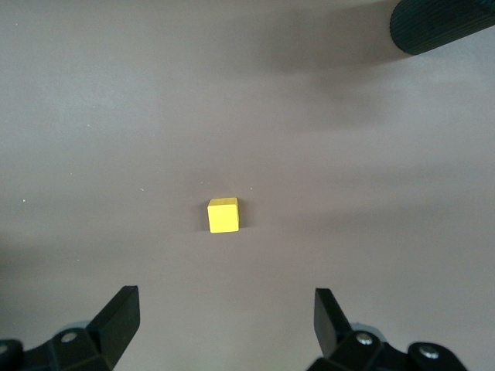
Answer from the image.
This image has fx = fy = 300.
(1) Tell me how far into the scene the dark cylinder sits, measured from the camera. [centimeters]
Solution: Roughly 41 cm.
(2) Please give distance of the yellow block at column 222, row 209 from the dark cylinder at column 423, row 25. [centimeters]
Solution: Around 40 cm, point to point.
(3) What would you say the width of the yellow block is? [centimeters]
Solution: Close to 5 cm.
